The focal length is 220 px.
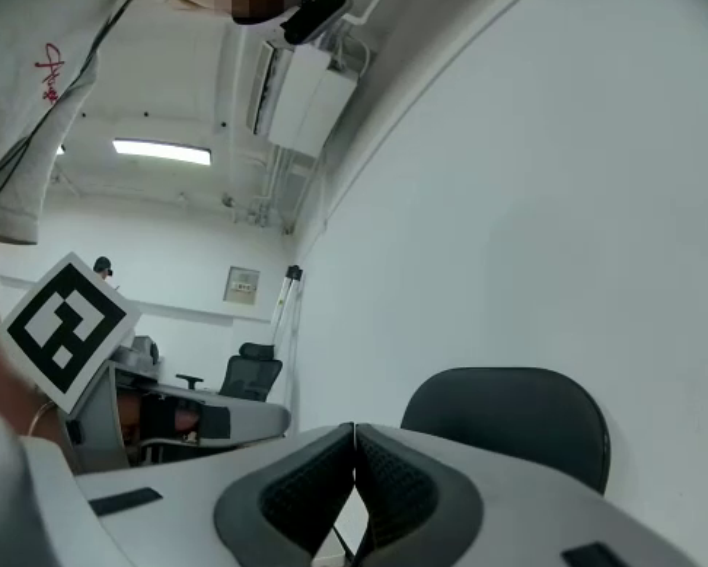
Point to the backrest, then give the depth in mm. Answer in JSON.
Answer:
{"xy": [525, 414], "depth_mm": 271}

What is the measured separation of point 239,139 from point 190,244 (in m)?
1.71

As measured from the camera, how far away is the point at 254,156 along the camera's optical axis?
2431 millimetres

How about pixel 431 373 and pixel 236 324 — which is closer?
pixel 431 373

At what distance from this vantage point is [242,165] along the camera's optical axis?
2.51 m

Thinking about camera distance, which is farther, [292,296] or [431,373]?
[292,296]

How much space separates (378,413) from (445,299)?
0.47 metres

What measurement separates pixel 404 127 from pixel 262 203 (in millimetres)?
2623

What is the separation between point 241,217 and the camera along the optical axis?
3.31m

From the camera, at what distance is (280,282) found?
3353 millimetres

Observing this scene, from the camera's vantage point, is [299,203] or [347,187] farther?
[299,203]

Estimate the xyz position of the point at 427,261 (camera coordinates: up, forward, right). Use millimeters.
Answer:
(70, 672, 227)

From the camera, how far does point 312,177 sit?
261.6 centimetres

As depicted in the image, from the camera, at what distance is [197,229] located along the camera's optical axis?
301.6 cm

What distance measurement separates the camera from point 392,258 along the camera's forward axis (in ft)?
2.82

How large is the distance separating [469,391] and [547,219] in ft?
1.25

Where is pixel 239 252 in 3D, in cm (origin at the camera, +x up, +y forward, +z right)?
(50.0, 321.3, -175.3)

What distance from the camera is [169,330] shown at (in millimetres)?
2512
